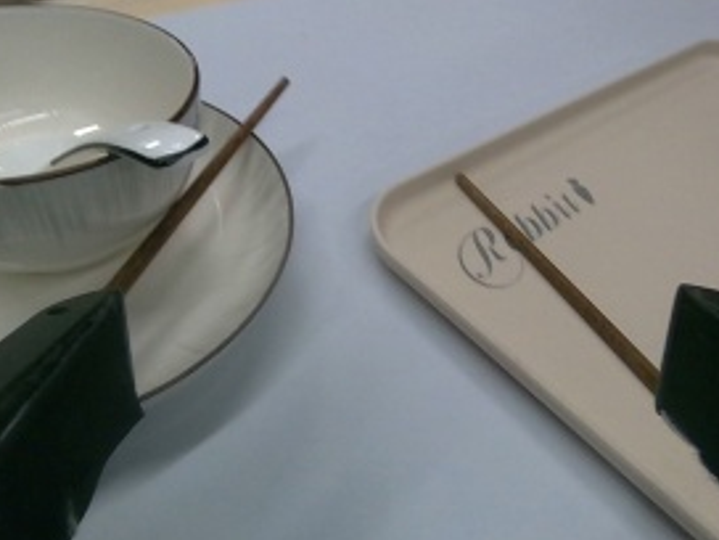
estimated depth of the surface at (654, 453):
20.1 centimeters
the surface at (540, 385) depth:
20.6 centimeters
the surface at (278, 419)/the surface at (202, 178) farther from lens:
the surface at (202, 178)
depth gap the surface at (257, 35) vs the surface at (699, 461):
17.0 centimeters
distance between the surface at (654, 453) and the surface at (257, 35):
32.3 centimeters
